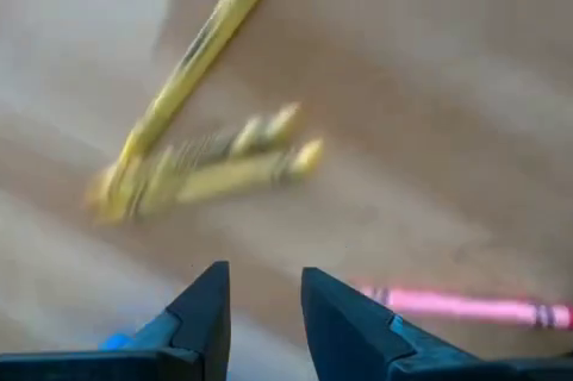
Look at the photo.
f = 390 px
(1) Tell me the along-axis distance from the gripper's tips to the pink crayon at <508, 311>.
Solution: Something like 3.9 cm.
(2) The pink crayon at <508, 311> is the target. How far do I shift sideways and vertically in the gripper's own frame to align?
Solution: It's 10.1 cm to the right and 3.7 cm down in the gripper's frame.
